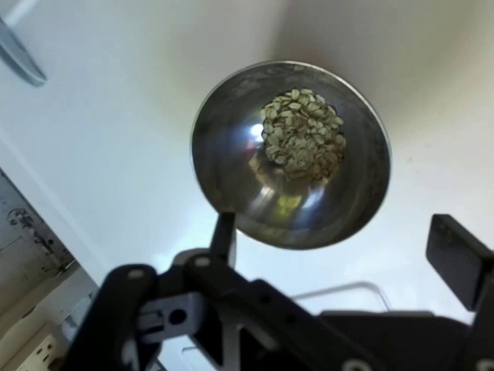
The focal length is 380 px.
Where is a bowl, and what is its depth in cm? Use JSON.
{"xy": [299, 214], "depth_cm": 25.5}
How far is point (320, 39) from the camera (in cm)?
23.9
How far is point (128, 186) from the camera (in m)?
0.35
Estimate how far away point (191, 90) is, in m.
0.28
